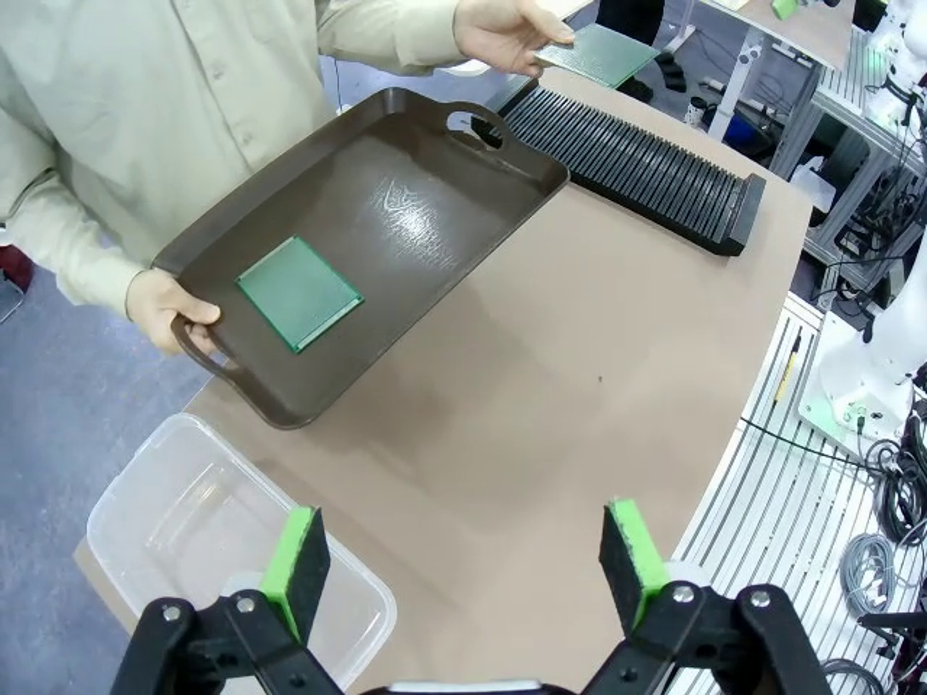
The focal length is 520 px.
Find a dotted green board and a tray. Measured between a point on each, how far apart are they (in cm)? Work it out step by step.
Dotted green board: pixel (291, 285), depth ≈ 52.2 cm
Tray: pixel (397, 196), depth ≈ 56.7 cm
Offset in the image plane ≈ 14.9 cm
Depth offset = 56.7 − 52.2 = 4.5 cm
Distance = √(offset in the image plane² + depth offset²) = √(14.9² + 4.5²) = 15.6 cm
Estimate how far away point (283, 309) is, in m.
0.511
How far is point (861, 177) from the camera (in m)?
1.311
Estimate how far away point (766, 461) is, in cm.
71.9
